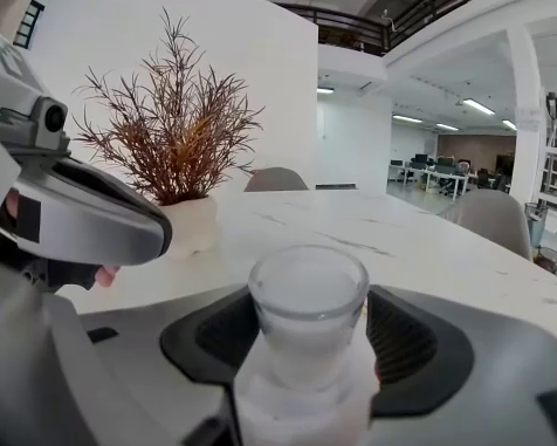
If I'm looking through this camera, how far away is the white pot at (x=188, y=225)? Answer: ~9.3 inches.
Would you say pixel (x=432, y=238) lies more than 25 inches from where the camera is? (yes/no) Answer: No.
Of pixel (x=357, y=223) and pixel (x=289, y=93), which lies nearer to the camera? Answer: Pixel (x=357, y=223).
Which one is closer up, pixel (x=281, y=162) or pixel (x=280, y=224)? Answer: Pixel (x=280, y=224).
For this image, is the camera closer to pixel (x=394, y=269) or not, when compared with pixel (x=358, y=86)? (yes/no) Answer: Yes.
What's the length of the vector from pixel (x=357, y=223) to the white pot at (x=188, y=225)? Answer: ~12.2 inches.
